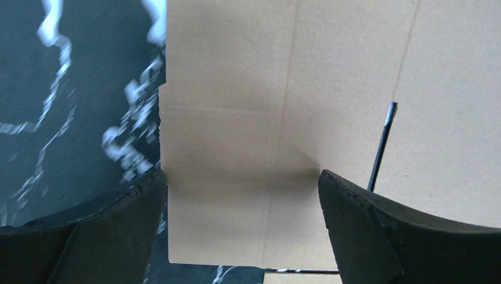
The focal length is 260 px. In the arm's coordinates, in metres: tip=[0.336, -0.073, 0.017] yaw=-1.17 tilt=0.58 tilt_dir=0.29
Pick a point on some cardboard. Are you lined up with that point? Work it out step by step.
Cardboard: pixel (289, 69)
Going straight down, the gripper lands at: (241, 174)
Offset right in the picture ≈ 0.025 m
Offset up in the picture ≈ 0.059 m
Picture right, in the arm's axes = (cos(yaw), sin(yaw)) = (cos(-1.17), sin(-1.17)) = (0.390, -0.921)
Picture up, in the arm's axes = (-sin(yaw), cos(yaw)) = (0.921, 0.390)
Move = offset right × picture right + offset up × picture up = 0.025 × (0.390, -0.921) + 0.059 × (0.921, 0.390) = (0.064, 0.000) m
Goal = tip + move = (0.336, -0.073) + (0.064, 0.000) = (0.400, -0.073) m
Length of the move = √(0.064² + 0.000²) = 0.064 m
Lined up (within 0.02 m)? 0.064 ≥ 0.02, so no
